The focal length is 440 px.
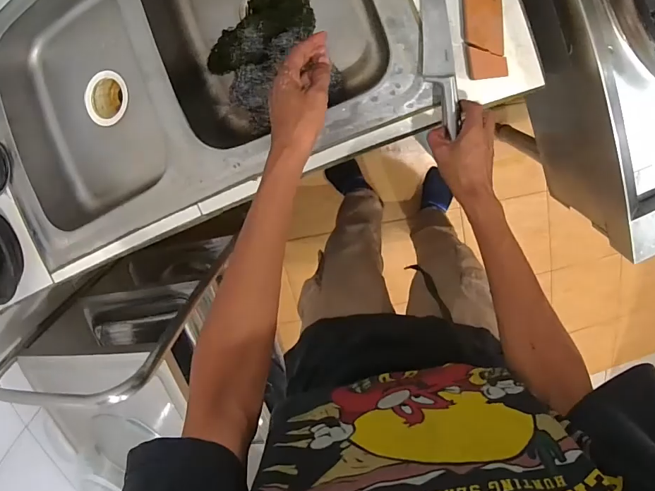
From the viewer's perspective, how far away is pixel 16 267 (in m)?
0.687

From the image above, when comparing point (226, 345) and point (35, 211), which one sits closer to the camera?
point (226, 345)

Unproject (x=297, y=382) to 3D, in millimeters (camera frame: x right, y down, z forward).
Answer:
(-41, 173, 532)

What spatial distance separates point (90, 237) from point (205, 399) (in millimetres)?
491

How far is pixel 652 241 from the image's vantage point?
1.645 ft

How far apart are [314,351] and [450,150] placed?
0.305m

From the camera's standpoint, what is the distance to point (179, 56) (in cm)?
62.0

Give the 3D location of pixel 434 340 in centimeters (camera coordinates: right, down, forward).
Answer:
(12.7, 11.7, 50.5)

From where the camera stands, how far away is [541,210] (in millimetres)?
1272

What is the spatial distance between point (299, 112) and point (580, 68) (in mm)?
382

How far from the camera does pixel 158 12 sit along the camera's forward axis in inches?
22.70

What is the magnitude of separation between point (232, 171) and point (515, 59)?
43.5 cm

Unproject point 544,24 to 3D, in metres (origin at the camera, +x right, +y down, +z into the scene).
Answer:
(0.310, -0.323, 0.517)

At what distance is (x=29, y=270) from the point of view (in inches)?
28.21

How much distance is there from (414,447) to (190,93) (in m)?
0.578

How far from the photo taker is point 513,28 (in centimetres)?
49.6

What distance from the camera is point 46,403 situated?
2.599 feet

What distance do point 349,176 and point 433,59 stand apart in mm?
719

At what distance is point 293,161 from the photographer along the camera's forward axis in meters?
0.416
